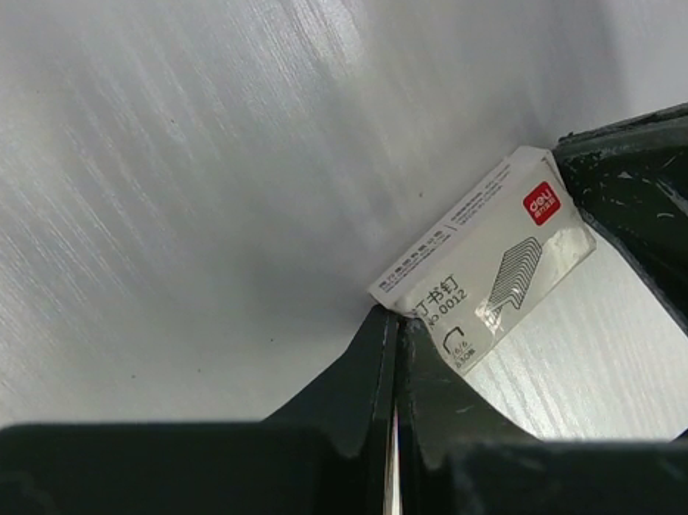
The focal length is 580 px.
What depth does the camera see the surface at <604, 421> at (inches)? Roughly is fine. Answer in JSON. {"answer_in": 7}
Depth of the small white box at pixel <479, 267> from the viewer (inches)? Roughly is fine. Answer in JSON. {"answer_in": 5}
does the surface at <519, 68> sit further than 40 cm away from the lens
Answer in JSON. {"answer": false}
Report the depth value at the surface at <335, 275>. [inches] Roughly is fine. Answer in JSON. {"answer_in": 6}
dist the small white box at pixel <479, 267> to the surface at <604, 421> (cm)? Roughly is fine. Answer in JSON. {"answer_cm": 10}
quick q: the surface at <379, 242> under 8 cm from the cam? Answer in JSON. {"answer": false}
